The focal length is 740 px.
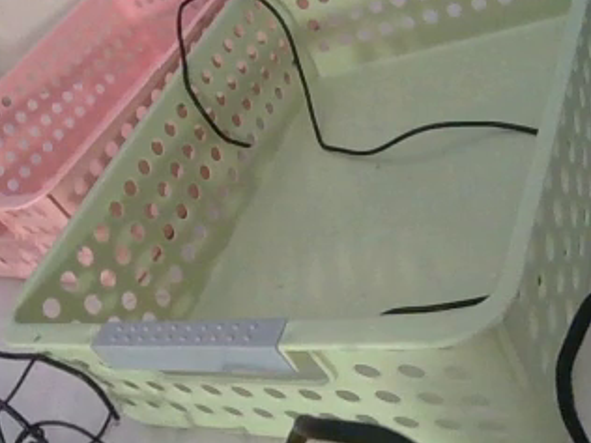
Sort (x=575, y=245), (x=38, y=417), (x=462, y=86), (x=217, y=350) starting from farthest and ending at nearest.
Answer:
(x=462, y=86) > (x=38, y=417) > (x=575, y=245) > (x=217, y=350)

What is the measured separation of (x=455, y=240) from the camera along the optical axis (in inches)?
12.56

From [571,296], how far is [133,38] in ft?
1.68

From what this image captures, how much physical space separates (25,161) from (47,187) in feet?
0.74

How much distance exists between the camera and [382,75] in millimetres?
453

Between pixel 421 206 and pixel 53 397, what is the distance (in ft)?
0.70

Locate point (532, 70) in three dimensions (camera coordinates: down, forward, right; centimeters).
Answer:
(-7.7, 38.3, 12.1)

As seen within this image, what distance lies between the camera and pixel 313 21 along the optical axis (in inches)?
18.31

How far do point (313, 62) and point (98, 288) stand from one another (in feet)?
0.75

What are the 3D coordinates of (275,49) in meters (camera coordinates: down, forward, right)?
(-0.106, 0.459, -0.012)

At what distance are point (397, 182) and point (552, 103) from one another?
0.15 metres

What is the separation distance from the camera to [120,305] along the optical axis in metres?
0.34

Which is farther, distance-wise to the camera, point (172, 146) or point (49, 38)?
point (49, 38)

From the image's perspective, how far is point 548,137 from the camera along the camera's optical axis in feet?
0.70

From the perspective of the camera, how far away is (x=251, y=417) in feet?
0.91

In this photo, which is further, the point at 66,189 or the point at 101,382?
the point at 66,189

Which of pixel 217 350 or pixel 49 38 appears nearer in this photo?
pixel 217 350

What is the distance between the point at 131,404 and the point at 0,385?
14.1 cm

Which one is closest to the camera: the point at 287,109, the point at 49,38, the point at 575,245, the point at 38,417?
the point at 575,245

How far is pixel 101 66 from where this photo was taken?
0.63 m

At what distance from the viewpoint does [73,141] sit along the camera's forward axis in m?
0.61

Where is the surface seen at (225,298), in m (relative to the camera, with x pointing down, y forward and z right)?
(0.039, 0.366, -0.035)

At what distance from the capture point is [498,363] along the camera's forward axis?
190mm
